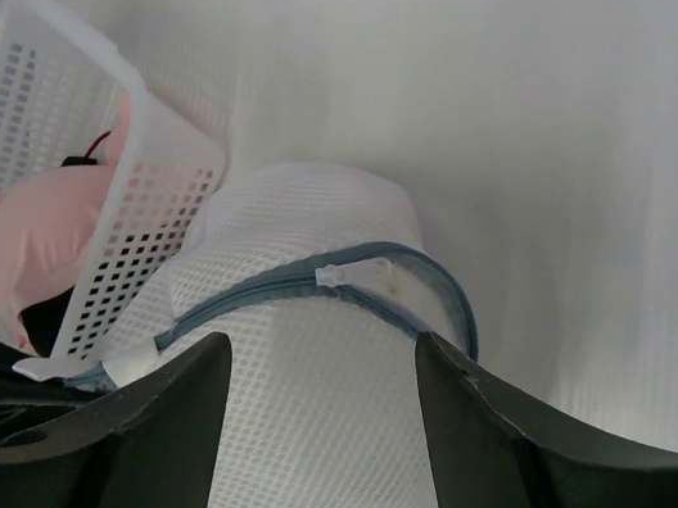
Camera-to-white perforated basket near (40, 127) range? -> 482 mm
Can you tell if the point at (39, 313) is more than 600 mm away from the camera? Write 1 for yes and 0 for no. -> 0
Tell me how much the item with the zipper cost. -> Can't tell from the photo.
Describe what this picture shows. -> A white mesh fabric bag with a grey-blue zipper lies between two dark gripper fingers on a pale surface, beside a white perforated basket holding pink and black items.
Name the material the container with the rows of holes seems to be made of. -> Plastic.
